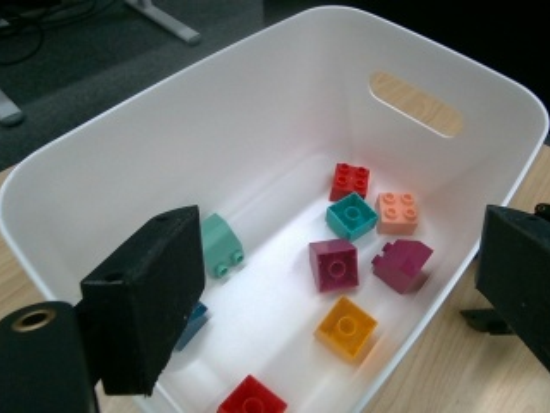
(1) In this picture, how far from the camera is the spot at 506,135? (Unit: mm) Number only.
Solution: 236
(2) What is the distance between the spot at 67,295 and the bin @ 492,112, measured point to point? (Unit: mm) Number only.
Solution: 265
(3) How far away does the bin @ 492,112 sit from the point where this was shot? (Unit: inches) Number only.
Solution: 9.4
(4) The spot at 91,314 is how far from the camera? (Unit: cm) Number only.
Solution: 6.8
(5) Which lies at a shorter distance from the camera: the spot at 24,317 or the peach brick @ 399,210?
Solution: spot at 24,317
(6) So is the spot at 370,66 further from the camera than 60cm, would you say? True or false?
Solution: False.
